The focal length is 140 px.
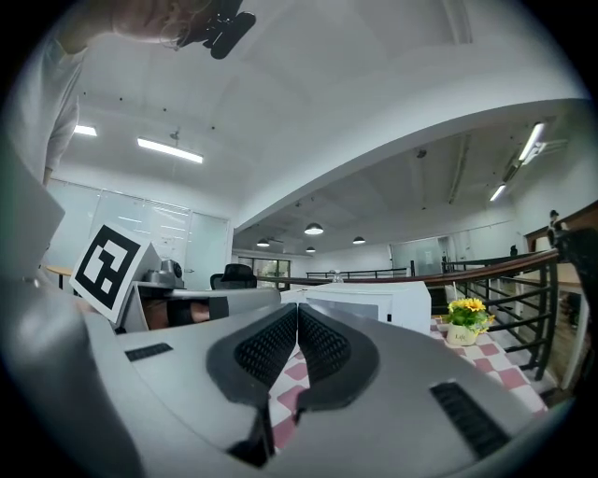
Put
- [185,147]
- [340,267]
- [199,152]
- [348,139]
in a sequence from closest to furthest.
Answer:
[348,139]
[185,147]
[199,152]
[340,267]

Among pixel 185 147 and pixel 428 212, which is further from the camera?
pixel 428 212

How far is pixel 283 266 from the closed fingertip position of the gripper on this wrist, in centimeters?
610.0

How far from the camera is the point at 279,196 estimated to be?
2.145 m

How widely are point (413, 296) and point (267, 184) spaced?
8.855 ft

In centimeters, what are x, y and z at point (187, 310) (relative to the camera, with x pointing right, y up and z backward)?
(-8.4, -5.5, -8.1)

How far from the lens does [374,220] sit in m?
5.088

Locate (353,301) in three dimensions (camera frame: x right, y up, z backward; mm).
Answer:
(166, -203, -404)

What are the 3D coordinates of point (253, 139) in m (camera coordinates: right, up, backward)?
(-0.991, 2.051, -2.542)

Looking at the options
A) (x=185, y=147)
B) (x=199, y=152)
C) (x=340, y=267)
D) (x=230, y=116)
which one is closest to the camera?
(x=230, y=116)

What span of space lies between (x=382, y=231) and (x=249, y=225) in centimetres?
465.1

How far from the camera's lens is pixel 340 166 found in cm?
140.8

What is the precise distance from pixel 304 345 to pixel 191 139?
12.438ft

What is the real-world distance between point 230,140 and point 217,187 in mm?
1255

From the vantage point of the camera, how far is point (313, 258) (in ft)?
20.459

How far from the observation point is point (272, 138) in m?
2.534

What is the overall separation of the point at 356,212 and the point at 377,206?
75.0cm

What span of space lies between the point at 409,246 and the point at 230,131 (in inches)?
262.77

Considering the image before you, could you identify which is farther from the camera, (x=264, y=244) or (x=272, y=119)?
(x=264, y=244)

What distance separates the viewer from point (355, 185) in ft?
10.914

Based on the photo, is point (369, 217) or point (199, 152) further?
point (369, 217)

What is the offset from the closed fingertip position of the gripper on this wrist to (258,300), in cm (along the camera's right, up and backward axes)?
(-3.2, -0.5, -1.3)

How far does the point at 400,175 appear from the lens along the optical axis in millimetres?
2752

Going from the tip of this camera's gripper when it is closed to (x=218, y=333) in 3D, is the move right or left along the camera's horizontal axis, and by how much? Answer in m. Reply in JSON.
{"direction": "left", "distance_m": 0.034}

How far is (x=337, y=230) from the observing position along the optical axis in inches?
234.10

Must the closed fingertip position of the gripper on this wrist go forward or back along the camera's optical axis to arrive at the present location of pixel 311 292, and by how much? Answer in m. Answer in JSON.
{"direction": "forward", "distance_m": 0.414}

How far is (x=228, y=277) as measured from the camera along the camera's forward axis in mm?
1234
